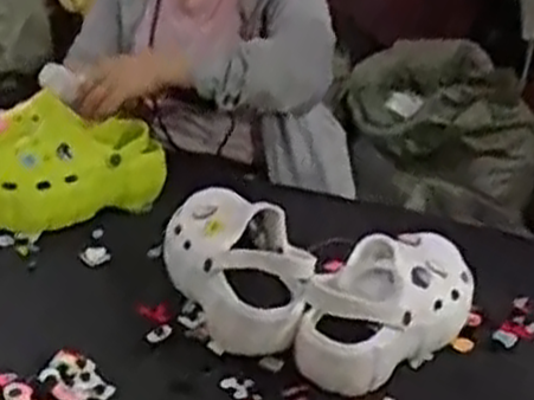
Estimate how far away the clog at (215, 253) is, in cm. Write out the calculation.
Opposite edges: (231, 189), (231, 354)
Actual span ≈ 17.9 cm
Span in pixels = 354 − 189 = 165 px
Focal length ≈ 930 px
Distance = focal length × actual span / span in pixels = 930 × 17.9 / 165 = 100.9 cm
